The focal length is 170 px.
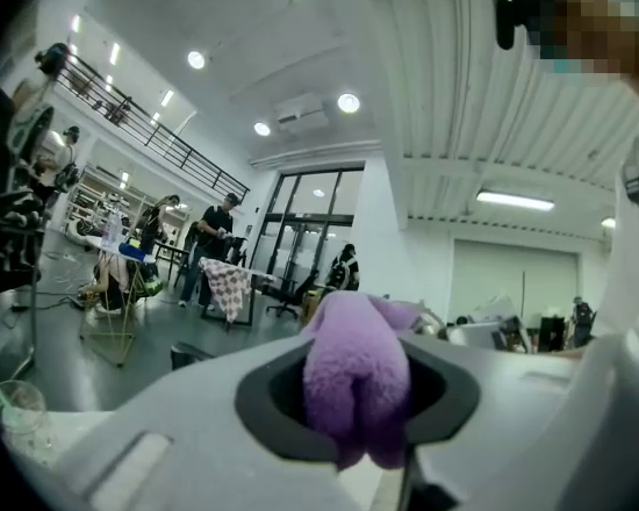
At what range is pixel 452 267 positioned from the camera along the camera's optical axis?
3153 millimetres

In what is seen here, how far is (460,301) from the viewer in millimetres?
2976

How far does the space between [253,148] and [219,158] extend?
60.88 inches

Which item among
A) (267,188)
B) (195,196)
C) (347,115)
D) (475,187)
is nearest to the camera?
(475,187)

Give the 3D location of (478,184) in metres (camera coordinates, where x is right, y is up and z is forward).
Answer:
(2.252, 1.029, 1.788)

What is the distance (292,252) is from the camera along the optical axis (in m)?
5.390

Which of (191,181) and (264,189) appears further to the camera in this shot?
(264,189)

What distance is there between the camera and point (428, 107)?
1214 millimetres

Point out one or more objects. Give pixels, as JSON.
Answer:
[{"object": "cloth", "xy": [357, 367]}]

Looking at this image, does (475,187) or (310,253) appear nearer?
(475,187)

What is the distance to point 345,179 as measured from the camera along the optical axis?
524.0 centimetres

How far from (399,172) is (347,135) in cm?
385.4

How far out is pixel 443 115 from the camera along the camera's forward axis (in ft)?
4.000

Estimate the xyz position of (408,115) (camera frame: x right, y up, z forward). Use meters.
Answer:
(0.893, 1.498, 1.385)

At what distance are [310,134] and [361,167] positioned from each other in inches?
84.16

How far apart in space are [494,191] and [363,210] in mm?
3111

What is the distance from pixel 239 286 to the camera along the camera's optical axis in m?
1.913

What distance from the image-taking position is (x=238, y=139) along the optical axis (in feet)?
19.350
